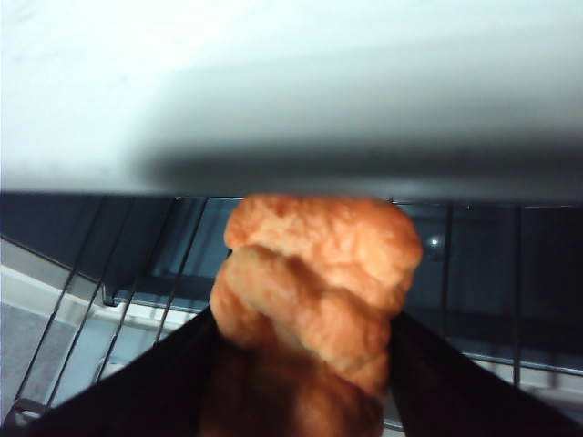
Q1. how far is the hand from the bread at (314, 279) at the finger tips
A1. 0.033 m.

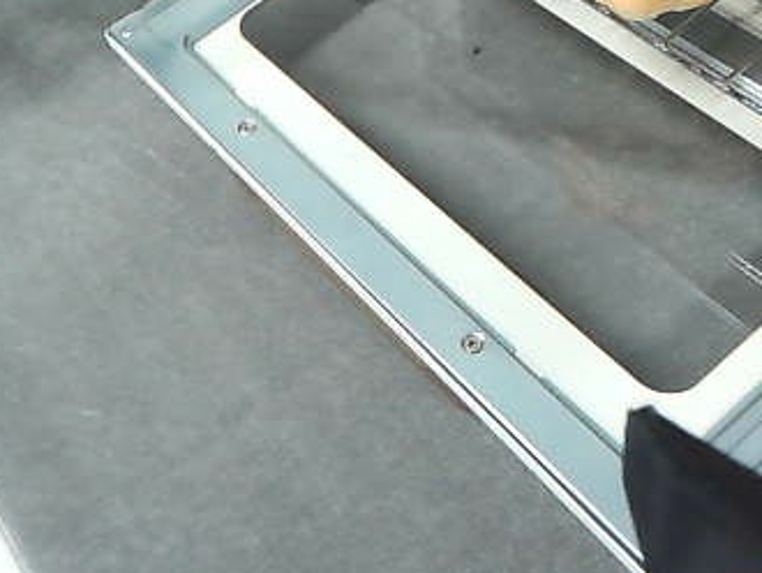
Q2. how far is the hand from the oven at the finger tips
A2. 0.291 m.

